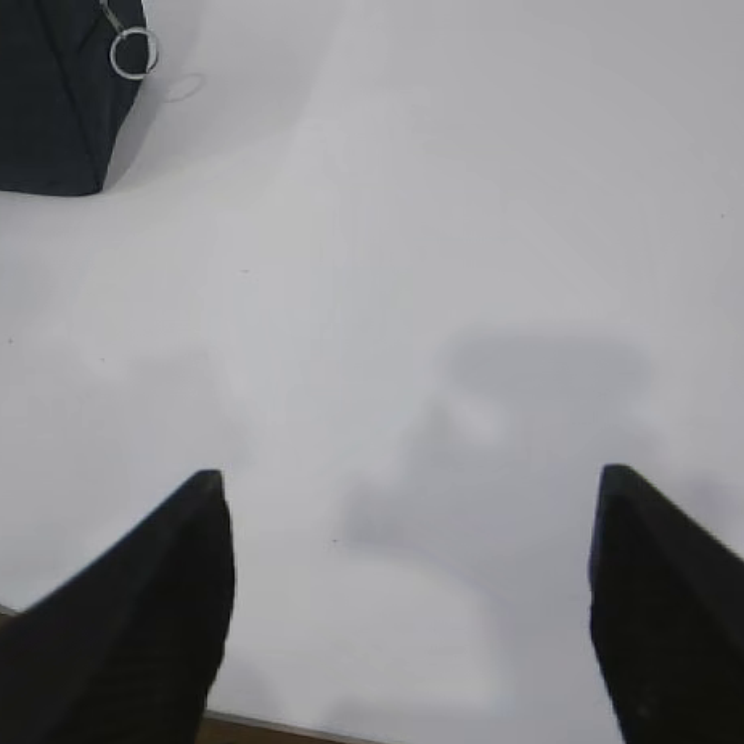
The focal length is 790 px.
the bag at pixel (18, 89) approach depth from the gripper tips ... 32 centimeters
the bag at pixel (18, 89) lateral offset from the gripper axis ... 19 centimeters left
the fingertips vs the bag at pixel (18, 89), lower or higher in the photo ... lower
